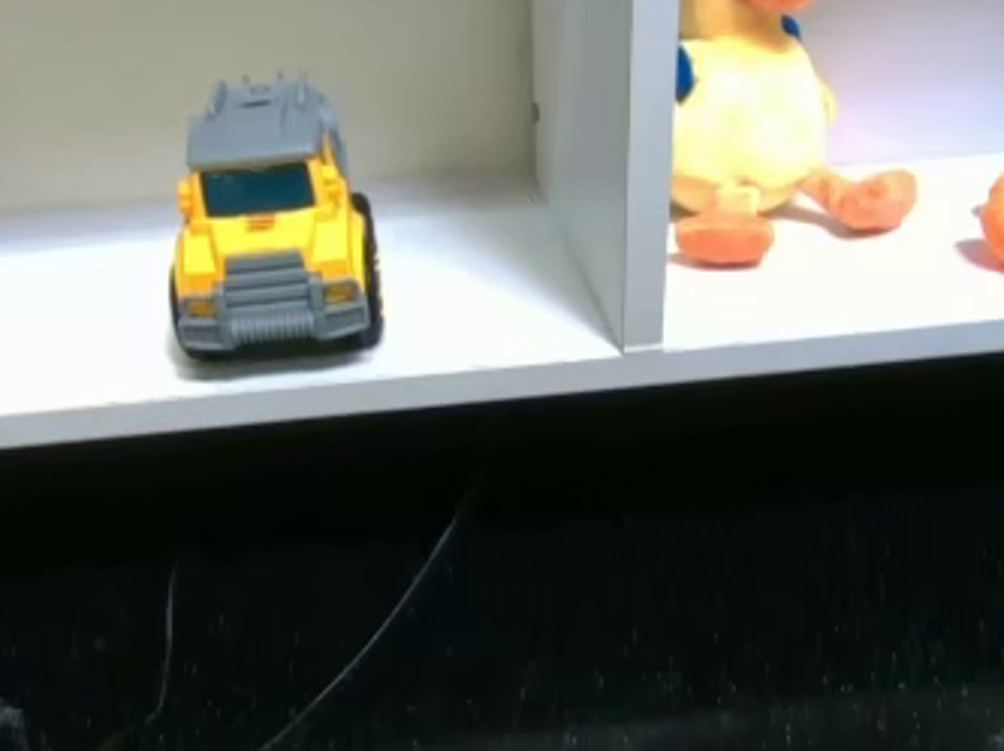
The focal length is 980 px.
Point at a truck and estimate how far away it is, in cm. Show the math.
Position in the image: (275, 221)
Endpoints: (179, 224), (366, 211)
Size in the image = √((366 − 179)² + (224 − 211)²) = 187 px
Physical size ≈ 5.6 cm
Distance from the camera = focal length × physical size / size in the image = 980 × 5.6 / 187 = 29.3 cm
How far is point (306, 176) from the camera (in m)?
0.303
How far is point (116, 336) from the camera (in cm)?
33.1
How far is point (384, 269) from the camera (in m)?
0.365
